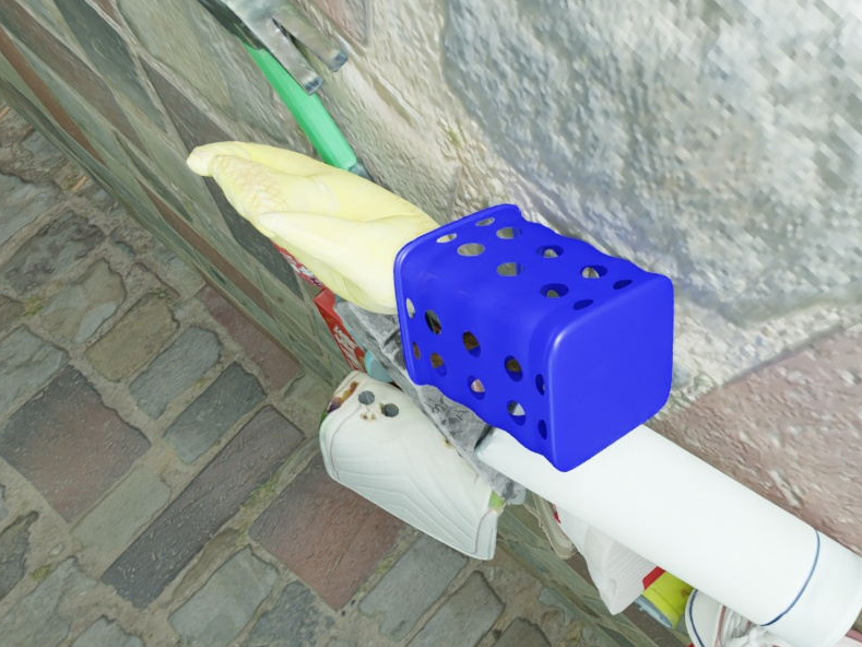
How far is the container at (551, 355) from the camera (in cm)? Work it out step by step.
Edges: (393, 270), (668, 399)
Physical span ~ 14.9 cm
Span in the image = sqrt((668 - 393)**2 + (399 - 270)**2) = 304 px
Focal length ~ 1000 px
Depth = focal length * physical span / span in the image = 1000 * 14.9 / 304 = 49.0 cm
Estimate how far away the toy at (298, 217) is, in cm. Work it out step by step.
Edges: (187, 159), (394, 263)
Physical span ~ 13.1 cm
Span in the image = sqrt((394 - 187)**2 + (263 - 159)**2) = 232 px
Depth = focal length * physical span / span in the image = 1000 * 13.1 / 232 = 56.5 cm
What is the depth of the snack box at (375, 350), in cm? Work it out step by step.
Edges: (322, 289), (405, 389)
Physical span ~ 13.4 cm
Span in the image = sqrt((405 - 322)**2 + (389 - 289)**2) = 130 px
Depth = focal length * physical span / span in the image = 1000 * 13.4 / 130 = 103.1 cm
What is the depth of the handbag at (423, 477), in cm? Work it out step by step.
Edges: (326, 411), (500, 515)
Physical span ~ 19.9 cm
Span in the image = sqrt((500 - 326)**2 + (515 - 411)**2) = 203 px
Depth = focal length * physical span / span in the image = 1000 * 19.9 / 203 = 98.0 cm
